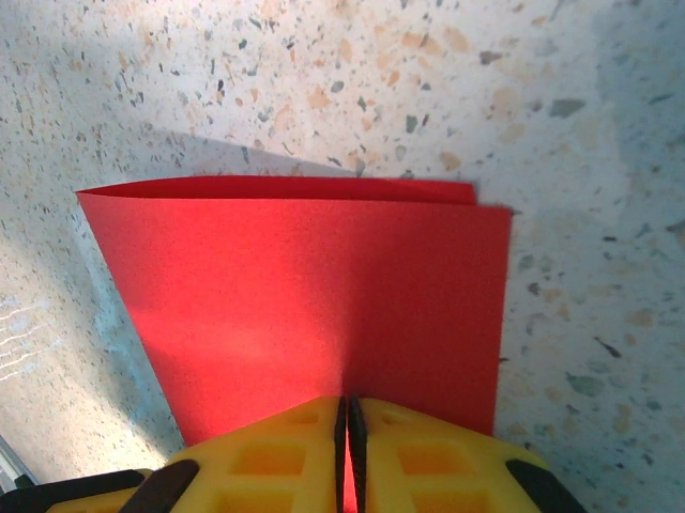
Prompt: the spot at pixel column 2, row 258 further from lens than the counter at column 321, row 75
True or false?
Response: true

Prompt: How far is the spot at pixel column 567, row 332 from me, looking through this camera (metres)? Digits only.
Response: 0.060

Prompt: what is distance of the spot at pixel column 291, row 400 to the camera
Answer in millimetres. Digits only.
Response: 99

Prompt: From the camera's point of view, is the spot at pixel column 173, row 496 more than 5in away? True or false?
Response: false

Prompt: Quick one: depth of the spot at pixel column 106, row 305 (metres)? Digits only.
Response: 0.160

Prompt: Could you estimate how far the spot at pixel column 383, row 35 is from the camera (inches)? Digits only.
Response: 2.4

